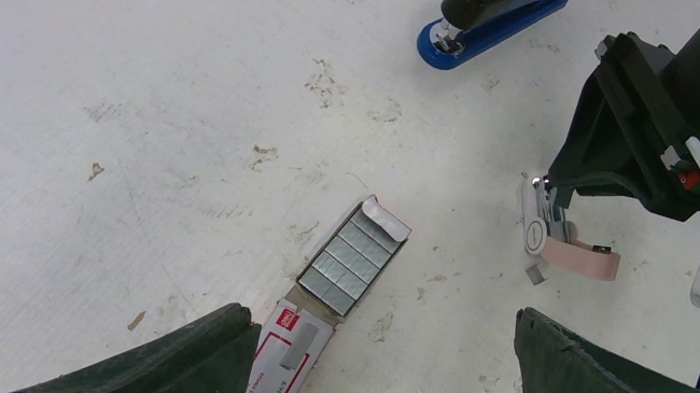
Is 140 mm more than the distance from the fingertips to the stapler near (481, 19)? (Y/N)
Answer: N
